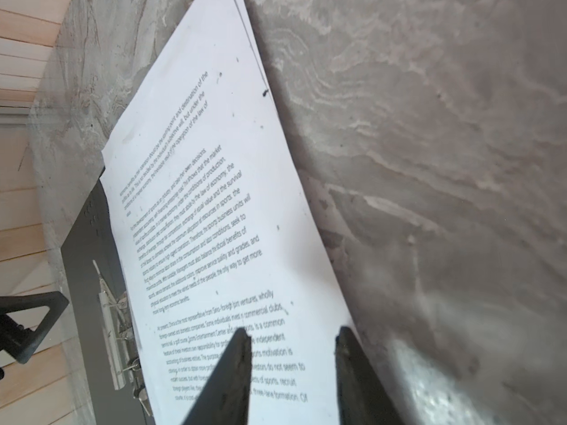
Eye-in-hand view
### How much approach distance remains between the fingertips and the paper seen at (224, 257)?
2.3 inches

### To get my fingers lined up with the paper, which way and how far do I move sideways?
Left: 1.3 inches

